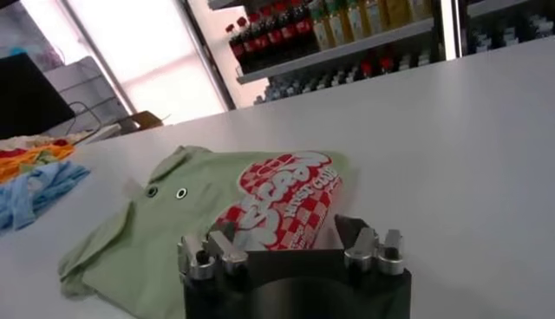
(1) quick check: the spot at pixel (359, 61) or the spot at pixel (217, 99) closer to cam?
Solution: spot at pixel (359, 61)
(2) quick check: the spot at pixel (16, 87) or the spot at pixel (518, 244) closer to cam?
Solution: spot at pixel (518, 244)
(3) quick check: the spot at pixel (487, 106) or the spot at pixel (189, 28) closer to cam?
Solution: spot at pixel (487, 106)
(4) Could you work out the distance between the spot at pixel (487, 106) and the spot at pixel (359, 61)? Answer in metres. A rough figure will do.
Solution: 1.1
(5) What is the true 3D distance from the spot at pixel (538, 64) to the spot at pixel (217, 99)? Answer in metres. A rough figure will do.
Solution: 2.3
